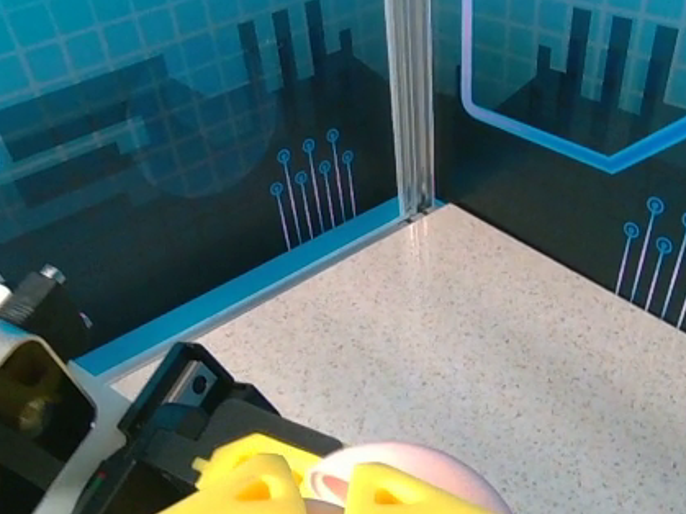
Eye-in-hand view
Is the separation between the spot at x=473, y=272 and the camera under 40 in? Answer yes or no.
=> Yes.
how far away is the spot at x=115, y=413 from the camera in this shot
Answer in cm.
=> About 18.5 cm.
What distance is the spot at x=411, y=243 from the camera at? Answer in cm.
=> About 84.2 cm.
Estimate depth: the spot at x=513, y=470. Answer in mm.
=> About 564 mm.
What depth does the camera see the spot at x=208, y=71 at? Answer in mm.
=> About 688 mm.
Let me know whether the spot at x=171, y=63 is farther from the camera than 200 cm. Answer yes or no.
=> No.
